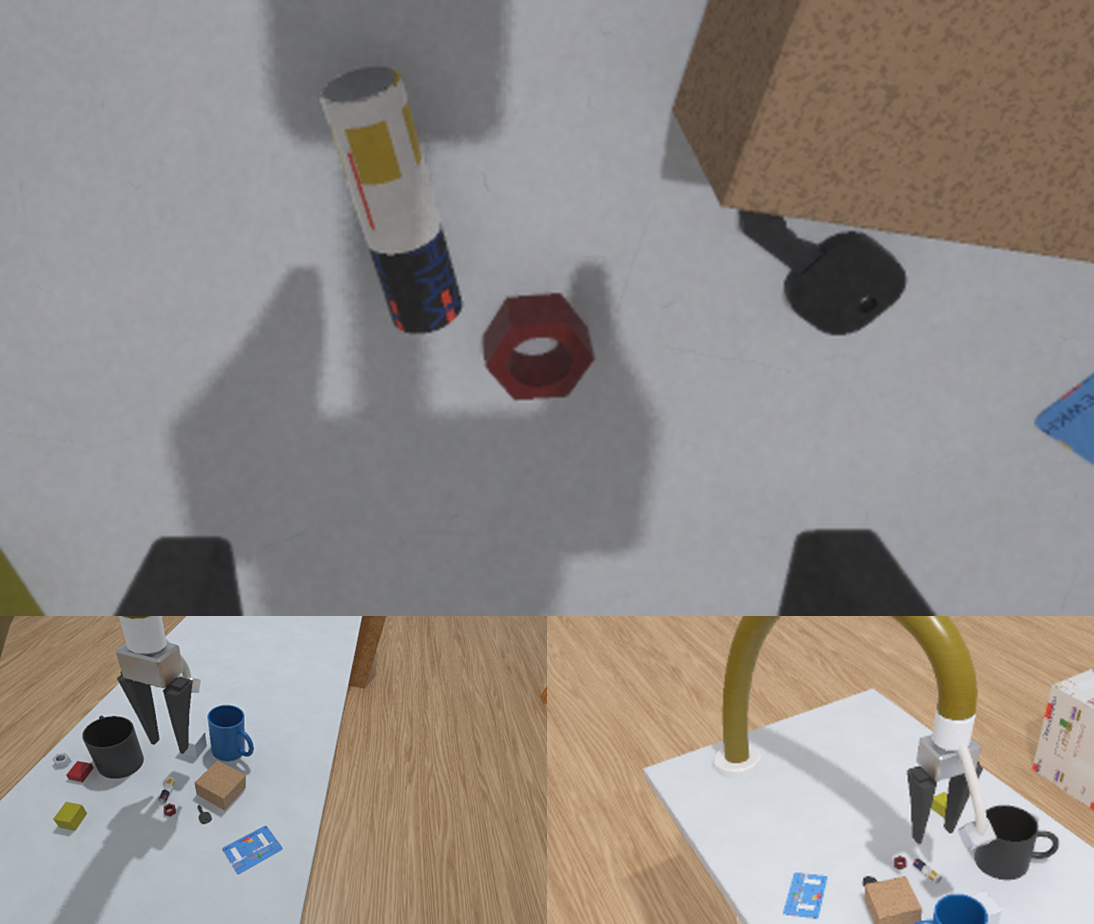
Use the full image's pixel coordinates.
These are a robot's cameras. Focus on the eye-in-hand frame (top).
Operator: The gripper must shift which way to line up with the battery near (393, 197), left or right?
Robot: Left.
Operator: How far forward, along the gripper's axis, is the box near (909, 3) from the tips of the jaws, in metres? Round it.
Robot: 0.07 m.
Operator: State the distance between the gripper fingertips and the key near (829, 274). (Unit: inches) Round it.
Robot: 5 in.
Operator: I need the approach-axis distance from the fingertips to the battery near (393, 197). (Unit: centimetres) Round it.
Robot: 9 cm.
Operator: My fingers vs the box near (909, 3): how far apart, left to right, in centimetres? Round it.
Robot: Right 6 cm.
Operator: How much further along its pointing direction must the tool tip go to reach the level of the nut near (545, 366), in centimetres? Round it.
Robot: 10 cm.
